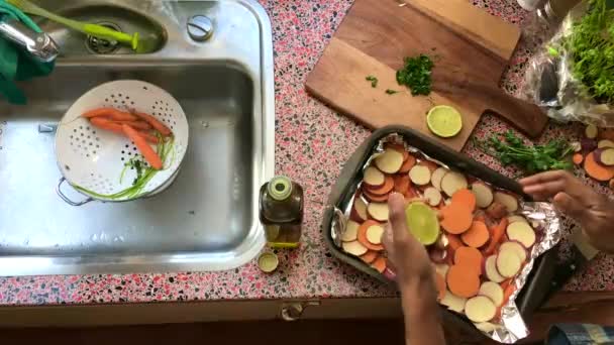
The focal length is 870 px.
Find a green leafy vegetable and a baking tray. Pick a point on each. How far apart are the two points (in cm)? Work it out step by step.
Green leafy vegetable: pixel (527, 152), depth ≈ 132.4 cm
Baking tray: pixel (453, 162), depth ≈ 130.2 cm
Difference in the image plane ≈ 11.6 cm
Depth difference = 132.4 − 130.2 = 2.2 cm
Straight-line distance = √(difference in the image plane² + depth difference²) = √(11.6² + 2.2²) = 11.8 cm
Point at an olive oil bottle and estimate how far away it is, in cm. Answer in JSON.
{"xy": [282, 212], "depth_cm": 122.0}
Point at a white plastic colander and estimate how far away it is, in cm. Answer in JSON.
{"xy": [114, 149], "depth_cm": 140.4}
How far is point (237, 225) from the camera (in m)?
1.409
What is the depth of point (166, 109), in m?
1.390
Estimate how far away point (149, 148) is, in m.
1.383
